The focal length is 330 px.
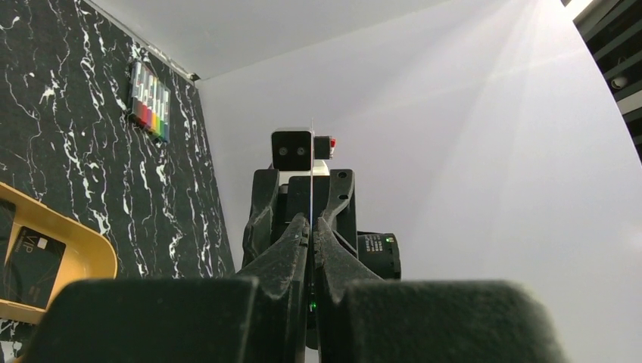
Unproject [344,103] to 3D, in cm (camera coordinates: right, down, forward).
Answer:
(7.8, -21.3, 85.6)

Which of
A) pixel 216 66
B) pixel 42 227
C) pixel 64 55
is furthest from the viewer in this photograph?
pixel 216 66

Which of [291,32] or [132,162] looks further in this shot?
[291,32]

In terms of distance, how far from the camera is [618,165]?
72.0 centimetres

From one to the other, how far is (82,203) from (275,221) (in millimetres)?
322

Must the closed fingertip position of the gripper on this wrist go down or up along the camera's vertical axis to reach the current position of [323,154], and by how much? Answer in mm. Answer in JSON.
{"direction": "up", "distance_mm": 47}

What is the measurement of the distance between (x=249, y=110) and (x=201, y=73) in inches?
6.84

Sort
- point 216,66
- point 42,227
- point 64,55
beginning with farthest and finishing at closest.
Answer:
point 216,66
point 64,55
point 42,227

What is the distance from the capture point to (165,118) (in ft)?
2.209

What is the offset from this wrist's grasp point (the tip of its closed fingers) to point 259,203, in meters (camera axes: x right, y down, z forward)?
(-0.040, -0.003, 0.103)

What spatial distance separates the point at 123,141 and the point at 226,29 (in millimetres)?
380

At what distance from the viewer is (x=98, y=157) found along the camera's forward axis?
0.482 m

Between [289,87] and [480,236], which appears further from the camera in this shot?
[289,87]

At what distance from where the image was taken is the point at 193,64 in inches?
33.93

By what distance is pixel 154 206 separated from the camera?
0.581 meters

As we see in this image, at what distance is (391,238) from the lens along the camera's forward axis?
0.354m

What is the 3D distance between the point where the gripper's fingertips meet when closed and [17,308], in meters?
0.321

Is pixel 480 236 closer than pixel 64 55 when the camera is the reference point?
No

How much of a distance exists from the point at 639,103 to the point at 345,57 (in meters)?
2.157

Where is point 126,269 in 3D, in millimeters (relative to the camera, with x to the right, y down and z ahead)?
(-277, 125, 477)

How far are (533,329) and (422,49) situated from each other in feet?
3.023

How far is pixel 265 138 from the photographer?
34.87 inches

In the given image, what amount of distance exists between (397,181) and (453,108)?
227 millimetres

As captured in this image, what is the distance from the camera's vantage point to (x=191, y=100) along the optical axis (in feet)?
2.779

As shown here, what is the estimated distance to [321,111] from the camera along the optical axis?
865 mm

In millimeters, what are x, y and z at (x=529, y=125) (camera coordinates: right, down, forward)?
(506, -138, 763)

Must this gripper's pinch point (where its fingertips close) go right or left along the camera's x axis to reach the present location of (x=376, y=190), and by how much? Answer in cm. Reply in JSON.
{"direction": "right", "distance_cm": 15.5}
